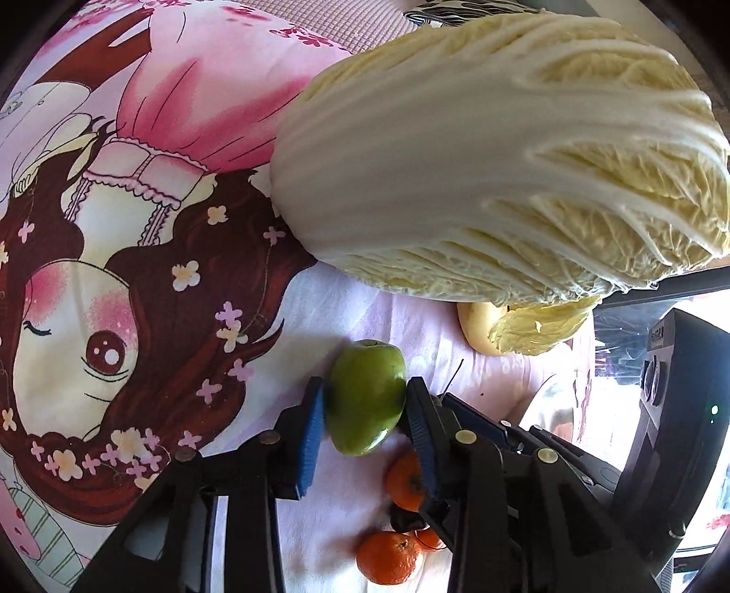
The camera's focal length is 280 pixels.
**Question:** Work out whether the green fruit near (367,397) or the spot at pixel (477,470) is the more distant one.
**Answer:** green fruit near (367,397)

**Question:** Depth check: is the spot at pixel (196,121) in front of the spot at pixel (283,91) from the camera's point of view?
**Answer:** yes

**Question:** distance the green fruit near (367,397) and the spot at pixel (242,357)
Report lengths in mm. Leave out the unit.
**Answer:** 56

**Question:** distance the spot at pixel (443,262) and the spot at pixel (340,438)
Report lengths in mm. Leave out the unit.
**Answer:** 87

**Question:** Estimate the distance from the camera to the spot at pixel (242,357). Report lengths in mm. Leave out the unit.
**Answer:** 110

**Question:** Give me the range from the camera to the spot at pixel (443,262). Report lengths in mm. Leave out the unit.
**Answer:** 73

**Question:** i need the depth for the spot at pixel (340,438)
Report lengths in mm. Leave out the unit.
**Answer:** 115

